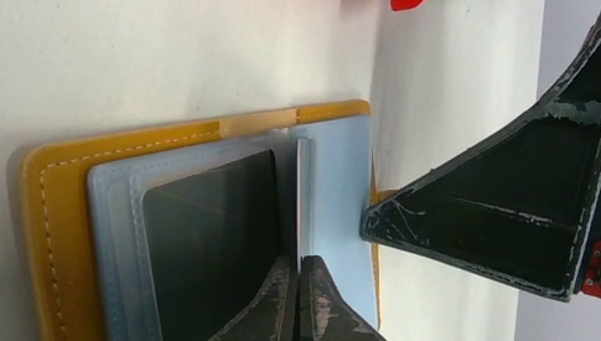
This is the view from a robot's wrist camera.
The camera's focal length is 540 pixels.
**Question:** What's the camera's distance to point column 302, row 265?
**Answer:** 13.2 cm

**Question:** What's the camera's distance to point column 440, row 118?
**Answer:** 32.6 cm

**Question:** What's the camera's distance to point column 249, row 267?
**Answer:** 15.4 cm

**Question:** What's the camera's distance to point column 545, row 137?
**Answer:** 18.8 cm

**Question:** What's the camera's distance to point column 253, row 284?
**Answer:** 15.5 cm

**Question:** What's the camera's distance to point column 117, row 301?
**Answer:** 11.2 cm

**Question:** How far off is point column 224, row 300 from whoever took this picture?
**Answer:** 14.4 cm

